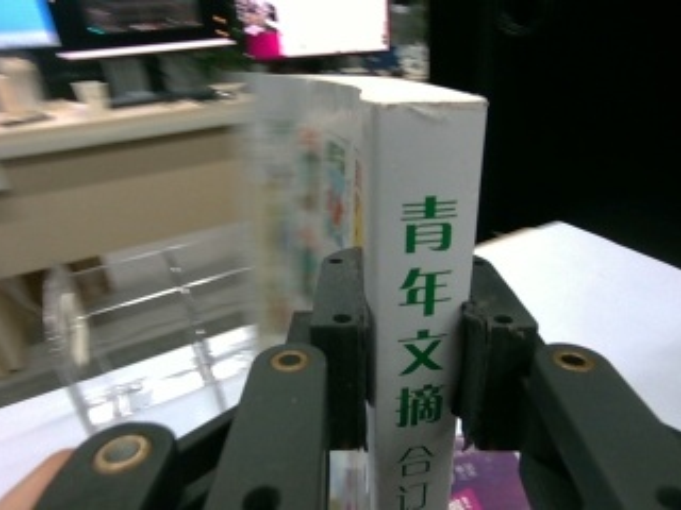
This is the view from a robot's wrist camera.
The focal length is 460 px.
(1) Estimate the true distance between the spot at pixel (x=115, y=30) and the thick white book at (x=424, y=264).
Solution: 1.94 metres
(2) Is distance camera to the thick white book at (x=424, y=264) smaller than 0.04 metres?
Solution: no
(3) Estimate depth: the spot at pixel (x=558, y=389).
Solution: 0.06 metres
